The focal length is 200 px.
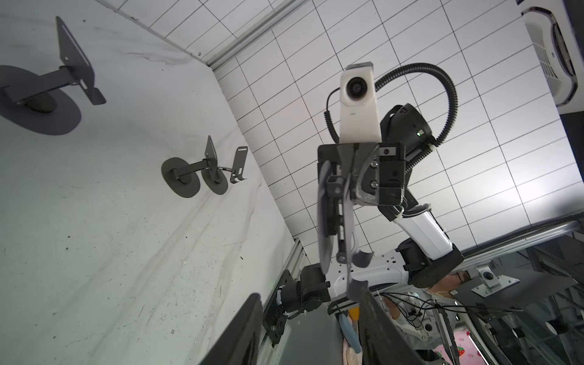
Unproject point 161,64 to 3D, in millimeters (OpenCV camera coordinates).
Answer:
(-357, -282, 519)

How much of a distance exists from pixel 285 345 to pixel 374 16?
94.9 cm

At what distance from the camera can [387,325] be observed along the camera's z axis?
0.07 metres

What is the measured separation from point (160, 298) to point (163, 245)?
0.248ft

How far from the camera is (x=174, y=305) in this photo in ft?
1.02

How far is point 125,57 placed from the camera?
424 mm

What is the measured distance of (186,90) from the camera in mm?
577

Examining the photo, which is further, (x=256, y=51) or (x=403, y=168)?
(x=256, y=51)

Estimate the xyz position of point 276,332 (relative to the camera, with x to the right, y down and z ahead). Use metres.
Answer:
(-0.062, 0.327, 0.482)

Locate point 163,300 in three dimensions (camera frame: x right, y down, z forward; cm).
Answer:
(-20.5, 16.1, 30.1)

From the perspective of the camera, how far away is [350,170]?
0.618 feet

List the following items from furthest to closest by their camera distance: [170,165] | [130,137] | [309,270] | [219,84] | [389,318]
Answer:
[219,84], [309,270], [170,165], [130,137], [389,318]

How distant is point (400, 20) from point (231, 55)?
595mm

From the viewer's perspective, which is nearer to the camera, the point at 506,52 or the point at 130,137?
the point at 130,137

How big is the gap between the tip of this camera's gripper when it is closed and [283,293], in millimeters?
500

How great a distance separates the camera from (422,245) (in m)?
0.41

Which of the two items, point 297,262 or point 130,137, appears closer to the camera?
point 130,137

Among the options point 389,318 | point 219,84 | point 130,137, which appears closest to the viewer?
point 389,318

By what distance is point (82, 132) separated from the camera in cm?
29.7

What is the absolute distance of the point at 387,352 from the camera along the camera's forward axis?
0.06 metres

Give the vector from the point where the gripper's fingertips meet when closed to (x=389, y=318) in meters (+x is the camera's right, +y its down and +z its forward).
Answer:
(0.032, -0.004, -0.021)

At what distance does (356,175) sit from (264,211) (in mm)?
564

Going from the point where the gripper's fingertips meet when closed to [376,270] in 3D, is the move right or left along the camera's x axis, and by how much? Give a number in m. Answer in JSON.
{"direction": "right", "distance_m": 0.177}

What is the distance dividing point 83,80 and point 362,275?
578 millimetres

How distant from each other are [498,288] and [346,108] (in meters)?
0.79

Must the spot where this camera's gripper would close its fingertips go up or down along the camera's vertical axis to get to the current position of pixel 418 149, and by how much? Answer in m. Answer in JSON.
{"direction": "up", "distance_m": 0.096}

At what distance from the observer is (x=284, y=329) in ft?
1.71
